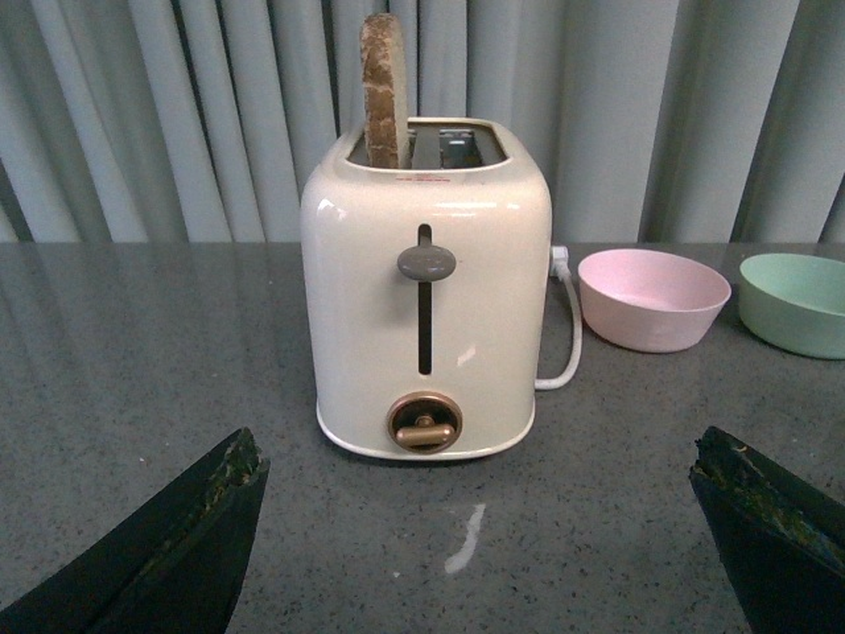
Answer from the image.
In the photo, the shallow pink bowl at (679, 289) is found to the right of the gripper.
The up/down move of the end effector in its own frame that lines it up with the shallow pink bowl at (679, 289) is 13.5 cm down.
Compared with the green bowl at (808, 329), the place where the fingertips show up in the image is lower.
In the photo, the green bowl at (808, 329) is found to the right of the gripper.
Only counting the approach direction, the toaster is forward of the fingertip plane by 12.3 cm.
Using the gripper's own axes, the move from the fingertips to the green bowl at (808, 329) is 28.3 cm right, 13.1 cm down and 26.1 cm forward.
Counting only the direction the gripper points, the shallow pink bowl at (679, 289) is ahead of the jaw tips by 33.8 cm.
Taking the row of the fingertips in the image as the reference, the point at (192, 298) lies above it.
